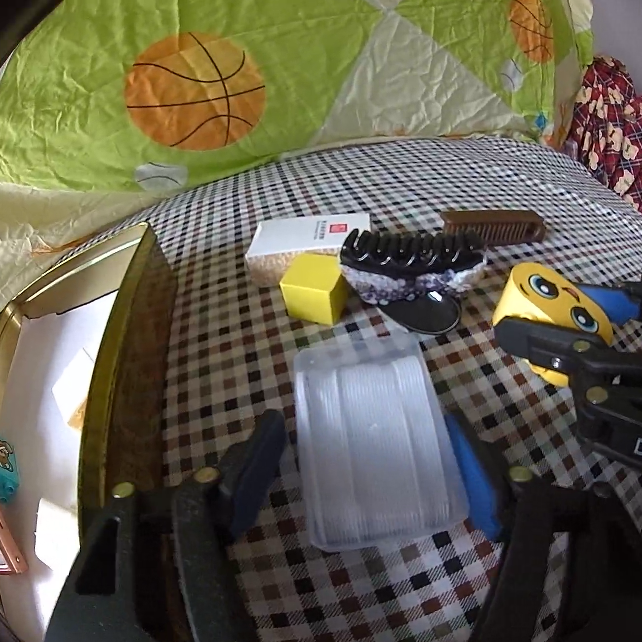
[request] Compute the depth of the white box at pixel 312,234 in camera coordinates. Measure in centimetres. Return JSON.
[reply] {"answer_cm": 17.1}
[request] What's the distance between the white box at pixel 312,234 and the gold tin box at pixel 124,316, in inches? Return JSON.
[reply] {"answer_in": 4.5}
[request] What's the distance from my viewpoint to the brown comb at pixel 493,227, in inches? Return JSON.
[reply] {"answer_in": 7.5}
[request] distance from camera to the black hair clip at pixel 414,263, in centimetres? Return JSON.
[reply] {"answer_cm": 13.2}
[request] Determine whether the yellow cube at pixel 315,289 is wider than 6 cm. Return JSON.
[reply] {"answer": false}
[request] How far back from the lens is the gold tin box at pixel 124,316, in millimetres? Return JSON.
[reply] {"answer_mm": 109}
